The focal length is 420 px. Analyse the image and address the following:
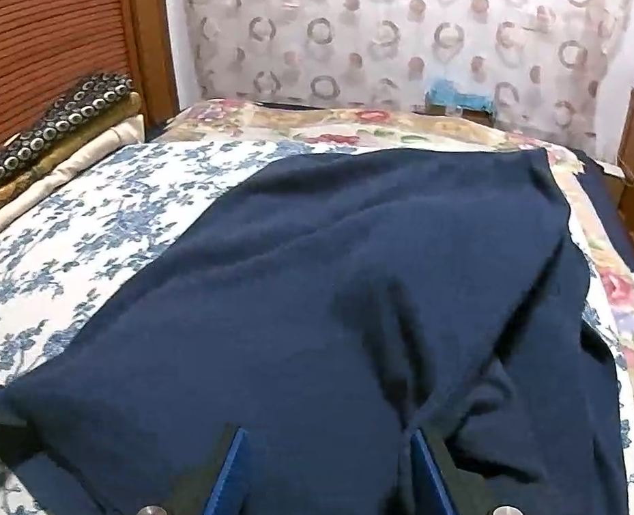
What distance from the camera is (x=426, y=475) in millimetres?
91

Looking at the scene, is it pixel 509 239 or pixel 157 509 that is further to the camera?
pixel 509 239

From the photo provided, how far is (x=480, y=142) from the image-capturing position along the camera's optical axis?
4.049 feet

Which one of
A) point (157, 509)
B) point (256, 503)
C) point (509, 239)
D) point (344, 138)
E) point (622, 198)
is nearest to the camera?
point (157, 509)

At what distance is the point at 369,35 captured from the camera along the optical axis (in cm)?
185.2

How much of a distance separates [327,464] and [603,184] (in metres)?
1.324

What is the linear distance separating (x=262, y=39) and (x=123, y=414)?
2.216m

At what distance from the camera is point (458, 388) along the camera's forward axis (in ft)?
0.523

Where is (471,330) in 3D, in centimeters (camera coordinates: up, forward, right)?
(-3.1, 17.9, 6.9)

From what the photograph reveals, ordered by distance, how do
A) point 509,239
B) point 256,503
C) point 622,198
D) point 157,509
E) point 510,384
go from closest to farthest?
point 157,509 < point 256,503 < point 510,384 < point 509,239 < point 622,198

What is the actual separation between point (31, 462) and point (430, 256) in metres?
0.230

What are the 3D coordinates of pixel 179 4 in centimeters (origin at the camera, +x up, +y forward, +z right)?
(143.4, 196.4, -75.1)

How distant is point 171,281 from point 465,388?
0.583 feet

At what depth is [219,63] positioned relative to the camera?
7.032 feet

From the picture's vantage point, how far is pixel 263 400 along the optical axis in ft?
0.572

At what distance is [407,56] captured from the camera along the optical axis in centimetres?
185.5

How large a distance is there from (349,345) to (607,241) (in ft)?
2.864

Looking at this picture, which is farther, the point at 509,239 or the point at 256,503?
the point at 509,239

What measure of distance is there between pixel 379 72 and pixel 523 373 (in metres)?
2.024

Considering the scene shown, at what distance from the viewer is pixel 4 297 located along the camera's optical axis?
28.2cm

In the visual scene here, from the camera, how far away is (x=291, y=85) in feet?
6.924

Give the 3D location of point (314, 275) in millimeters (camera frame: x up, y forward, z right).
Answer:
(-10, 231, -1)

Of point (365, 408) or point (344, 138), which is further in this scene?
point (344, 138)
